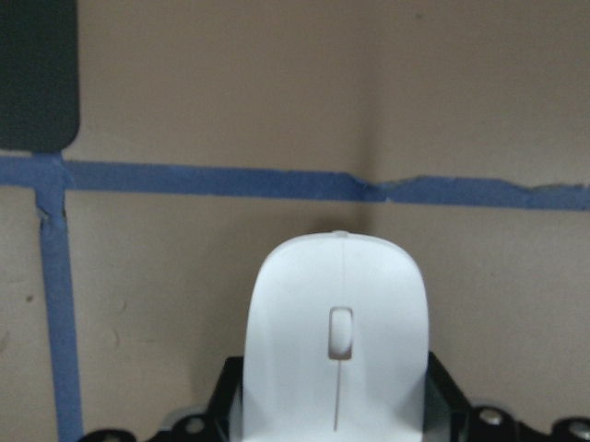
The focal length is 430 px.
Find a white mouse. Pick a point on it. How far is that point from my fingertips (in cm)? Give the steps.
Where the fingertips would meet: pixel (328, 375), depth: about 16.0 cm
White mouse: pixel (336, 354), depth: about 13.3 cm
Ahead = object depth - fingertip depth = 13.3 - 16.0 = -2.7 cm
Right of the fingertips: about 0.1 cm
Down from the fingertips: about -1.6 cm
Total distance = sqrt(ahead^2 + right^2 + down^2) = sqrt((-2.7)^2 + 0.1^2 + (-1.6)^2) = 3.1 cm
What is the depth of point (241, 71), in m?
0.14
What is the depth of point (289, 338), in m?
0.13
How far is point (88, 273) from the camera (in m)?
0.15
